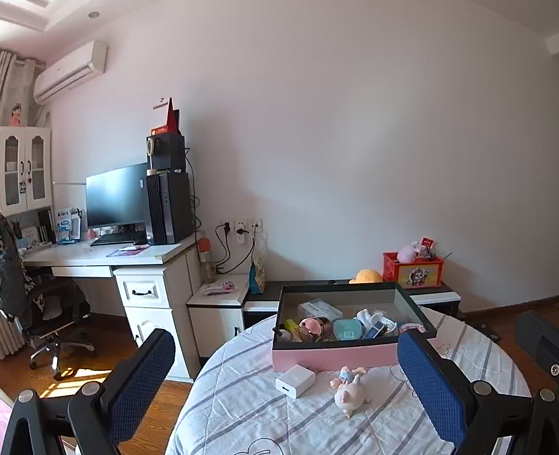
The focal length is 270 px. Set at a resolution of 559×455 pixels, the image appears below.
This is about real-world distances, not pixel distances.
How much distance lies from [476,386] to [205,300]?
139.8 centimetres

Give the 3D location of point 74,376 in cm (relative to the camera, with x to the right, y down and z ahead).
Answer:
(-132.8, 90.4, 114.3)

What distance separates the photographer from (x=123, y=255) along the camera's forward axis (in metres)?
1.166

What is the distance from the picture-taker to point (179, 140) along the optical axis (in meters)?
1.397

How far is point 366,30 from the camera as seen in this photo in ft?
4.489

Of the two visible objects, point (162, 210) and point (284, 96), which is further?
point (284, 96)

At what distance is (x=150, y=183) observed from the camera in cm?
125.6

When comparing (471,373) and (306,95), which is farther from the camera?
(306,95)

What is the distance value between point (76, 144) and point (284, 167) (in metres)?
1.683

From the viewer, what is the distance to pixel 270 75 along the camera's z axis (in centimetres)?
147.2

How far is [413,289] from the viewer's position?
1.366 meters

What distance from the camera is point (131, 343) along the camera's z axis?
158.2 cm

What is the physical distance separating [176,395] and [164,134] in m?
1.381

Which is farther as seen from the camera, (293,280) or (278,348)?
(293,280)

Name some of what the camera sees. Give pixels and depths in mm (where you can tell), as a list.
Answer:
- office chair (40, 311)
- white desk (115, 262): 1130 mm
- striped cloth (334, 446): 238 mm
- white adapter block (295, 381): 349 mm

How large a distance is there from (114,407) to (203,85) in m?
1.797

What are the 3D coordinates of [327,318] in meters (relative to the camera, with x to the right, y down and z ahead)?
(0.091, 0.171, 0.485)

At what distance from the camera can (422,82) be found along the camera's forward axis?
1.393 metres
